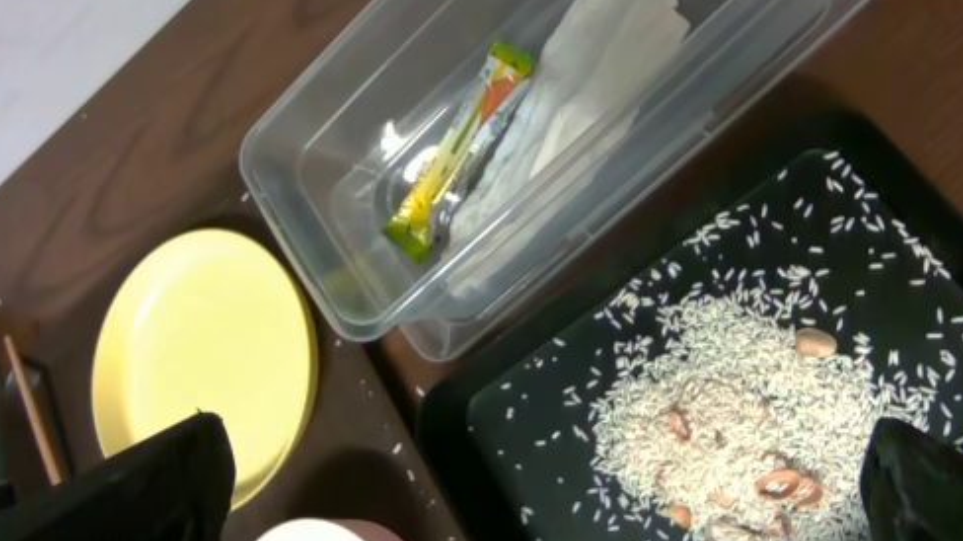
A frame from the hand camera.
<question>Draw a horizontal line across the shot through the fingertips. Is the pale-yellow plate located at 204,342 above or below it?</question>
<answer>above</answer>
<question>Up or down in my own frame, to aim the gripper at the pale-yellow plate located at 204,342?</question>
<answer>down</answer>
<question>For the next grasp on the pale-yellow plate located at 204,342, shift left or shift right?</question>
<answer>left</answer>
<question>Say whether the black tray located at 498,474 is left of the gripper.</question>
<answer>yes</answer>
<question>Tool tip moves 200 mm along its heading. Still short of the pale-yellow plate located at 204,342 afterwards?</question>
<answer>yes</answer>
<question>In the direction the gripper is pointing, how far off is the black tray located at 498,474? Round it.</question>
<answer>8 in</answer>
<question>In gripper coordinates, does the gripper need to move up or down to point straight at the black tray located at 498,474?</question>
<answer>down</answer>
